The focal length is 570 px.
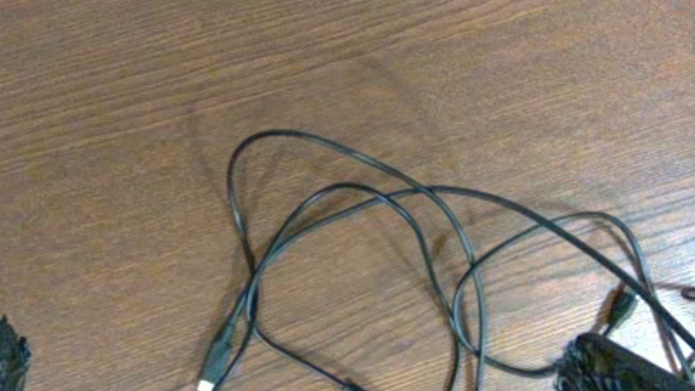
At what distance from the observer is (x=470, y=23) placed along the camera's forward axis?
0.356 m

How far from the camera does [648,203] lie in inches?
14.13

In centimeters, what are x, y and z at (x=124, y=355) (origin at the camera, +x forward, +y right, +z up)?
(31.9, -12.7, -9.0)

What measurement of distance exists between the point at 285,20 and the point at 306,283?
0.160 m

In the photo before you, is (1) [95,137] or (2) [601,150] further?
(2) [601,150]

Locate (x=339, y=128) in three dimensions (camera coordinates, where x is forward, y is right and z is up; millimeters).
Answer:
(342, -5, 41)

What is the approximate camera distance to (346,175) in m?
0.340

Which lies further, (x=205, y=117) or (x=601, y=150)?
(x=601, y=150)

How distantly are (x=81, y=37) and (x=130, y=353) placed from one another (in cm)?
19.0

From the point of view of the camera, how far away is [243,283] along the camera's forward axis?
1.080ft

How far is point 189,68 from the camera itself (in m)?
0.335

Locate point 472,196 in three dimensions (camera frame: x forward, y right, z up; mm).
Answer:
(347, 74, 0)

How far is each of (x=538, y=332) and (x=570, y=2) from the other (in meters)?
0.206

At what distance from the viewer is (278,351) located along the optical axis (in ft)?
1.077

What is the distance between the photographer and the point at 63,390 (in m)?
0.313

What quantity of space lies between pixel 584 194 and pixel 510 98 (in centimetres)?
7.3

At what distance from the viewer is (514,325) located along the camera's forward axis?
34.4 centimetres

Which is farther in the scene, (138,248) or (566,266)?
(566,266)

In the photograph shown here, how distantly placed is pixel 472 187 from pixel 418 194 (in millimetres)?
33

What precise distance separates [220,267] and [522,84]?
215 millimetres

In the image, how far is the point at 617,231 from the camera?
1.166ft
